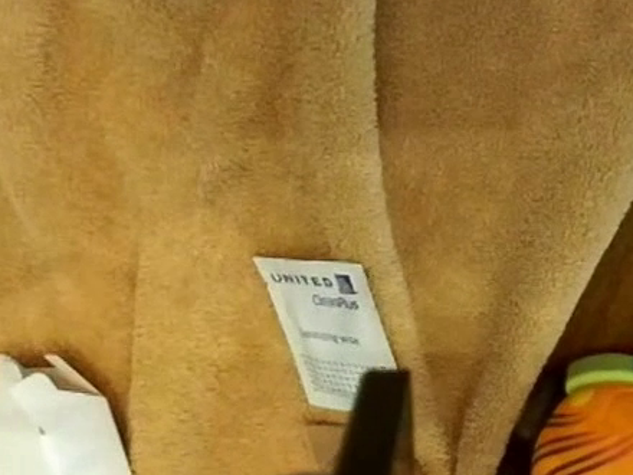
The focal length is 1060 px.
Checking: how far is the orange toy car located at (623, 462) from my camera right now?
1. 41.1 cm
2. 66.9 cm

1

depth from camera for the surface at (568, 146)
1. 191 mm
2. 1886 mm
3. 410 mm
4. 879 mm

3

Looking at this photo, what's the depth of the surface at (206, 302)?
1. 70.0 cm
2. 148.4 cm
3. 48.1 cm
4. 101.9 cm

3

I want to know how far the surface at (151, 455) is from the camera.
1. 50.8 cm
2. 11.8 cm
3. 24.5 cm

1

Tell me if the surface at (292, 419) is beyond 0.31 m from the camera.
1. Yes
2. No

1

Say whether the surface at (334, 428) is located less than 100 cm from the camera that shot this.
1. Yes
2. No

1

